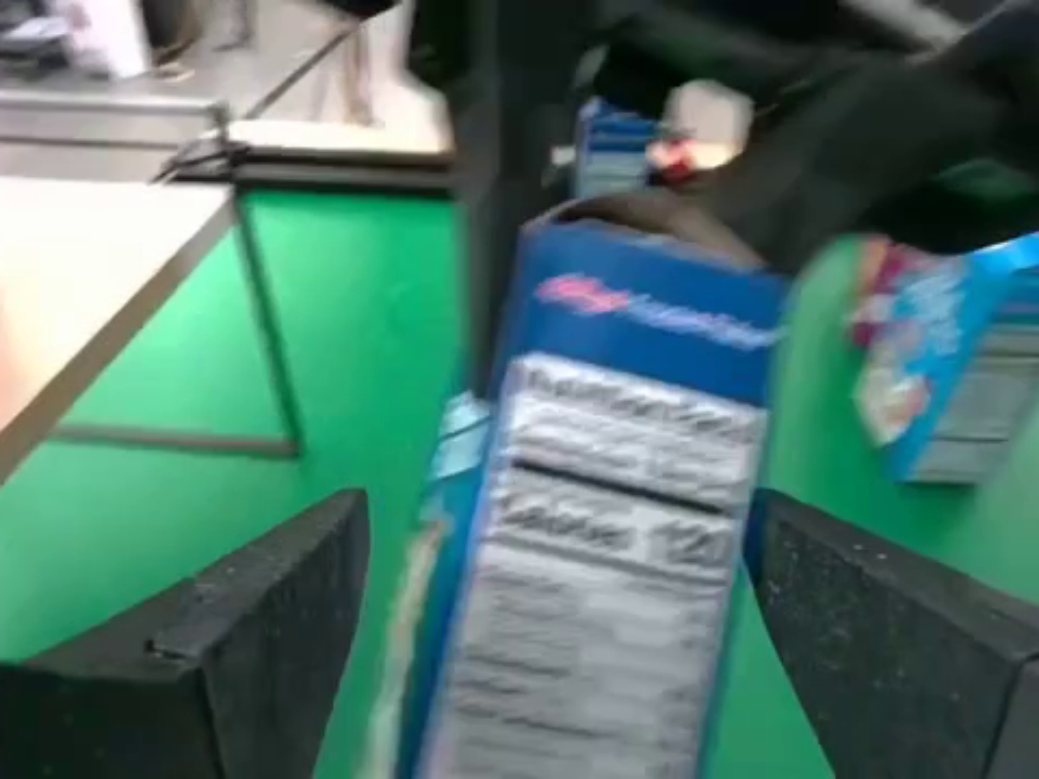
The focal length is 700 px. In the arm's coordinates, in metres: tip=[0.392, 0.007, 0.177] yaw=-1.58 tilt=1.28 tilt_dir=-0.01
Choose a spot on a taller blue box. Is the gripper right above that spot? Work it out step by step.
Taller blue box: at (587, 572)
Where the gripper would land: (560, 518)
Gap right in the image ≈ 0.001 m
Gap up in the image ≈ -0.019 m
Image right, in the arm's axes = (cos(yaw), sin(yaw)) = (cos(-1.58), sin(-1.58)) = (-0.009, -1.000)
Image up, in the arm's axes = (-sin(yaw), cos(yaw)) = (1.000, -0.009)
Move = gap right × image right + gap up × image up = 0.001 × (-0.009, -1.000) + (-0.019) × (1.000, -0.009) = (-0.019, -0.001) m
New position = tip + move = (0.392, 0.007) + (-0.019, -0.001) = (0.373, 0.006) m
Distance to move = √((-0.019)² + (-0.001)²) = 0.019 m
Lined up (within 0.02 m)? 0.019 < 0.02, so yes
